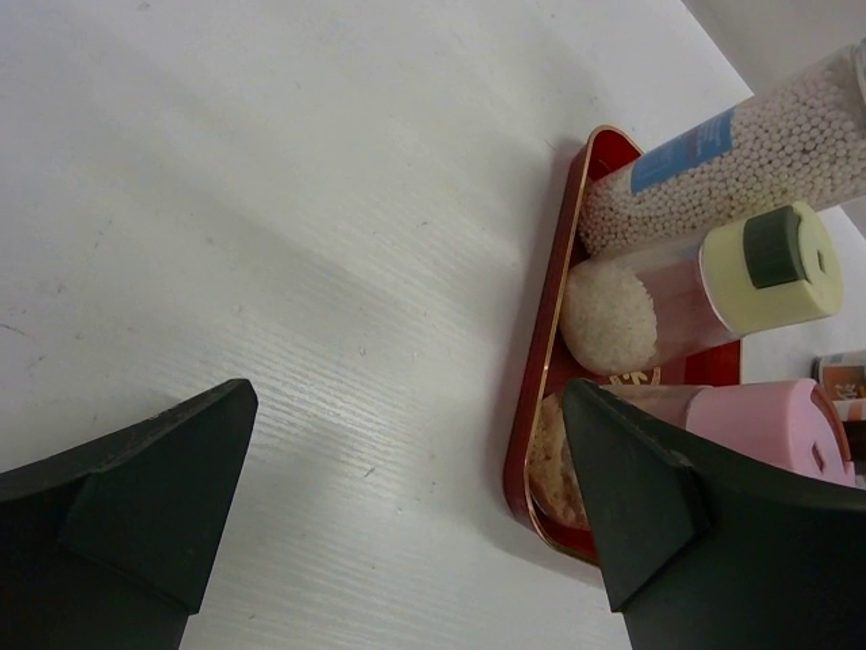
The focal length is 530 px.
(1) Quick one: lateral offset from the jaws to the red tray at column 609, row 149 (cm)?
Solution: It comes to 11.7 cm right.
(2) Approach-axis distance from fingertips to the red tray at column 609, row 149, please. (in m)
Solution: Roughly 0.203 m.
